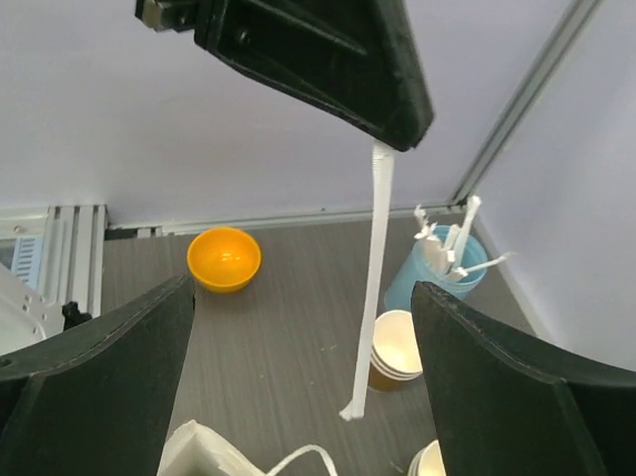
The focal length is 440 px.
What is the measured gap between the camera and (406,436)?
608 millimetres

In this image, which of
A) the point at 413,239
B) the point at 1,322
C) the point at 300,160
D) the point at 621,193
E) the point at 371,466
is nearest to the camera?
the point at 1,322

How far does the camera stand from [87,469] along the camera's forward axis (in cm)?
7.9

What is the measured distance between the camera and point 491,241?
0.898 m

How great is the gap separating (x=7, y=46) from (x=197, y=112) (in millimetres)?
241

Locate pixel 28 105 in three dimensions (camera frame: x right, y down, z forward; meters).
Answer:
(-0.393, -0.179, 0.575)

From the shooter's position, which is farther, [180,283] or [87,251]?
[87,251]

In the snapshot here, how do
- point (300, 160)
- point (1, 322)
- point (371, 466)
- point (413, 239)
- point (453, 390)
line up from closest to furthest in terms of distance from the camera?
point (453, 390), point (1, 322), point (371, 466), point (300, 160), point (413, 239)

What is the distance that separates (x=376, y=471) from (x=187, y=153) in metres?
0.550

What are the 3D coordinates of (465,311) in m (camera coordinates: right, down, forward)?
(0.037, 0.018, 0.109)

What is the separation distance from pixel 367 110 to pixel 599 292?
2.264 ft

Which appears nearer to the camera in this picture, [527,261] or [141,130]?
[141,130]

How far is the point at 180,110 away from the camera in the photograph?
2.099 feet

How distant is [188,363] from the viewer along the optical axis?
613 millimetres

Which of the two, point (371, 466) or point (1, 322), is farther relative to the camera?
point (371, 466)

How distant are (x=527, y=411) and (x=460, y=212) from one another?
914 mm

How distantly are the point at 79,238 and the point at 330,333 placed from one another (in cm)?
43.7

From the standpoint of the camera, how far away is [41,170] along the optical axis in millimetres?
661

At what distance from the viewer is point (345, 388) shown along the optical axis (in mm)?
636

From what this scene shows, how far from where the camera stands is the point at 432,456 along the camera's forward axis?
1.508 ft

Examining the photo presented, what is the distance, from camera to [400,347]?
56.1 centimetres

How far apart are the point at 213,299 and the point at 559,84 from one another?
0.664m

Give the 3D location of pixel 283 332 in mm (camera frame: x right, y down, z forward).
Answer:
(-53, 145, 670)
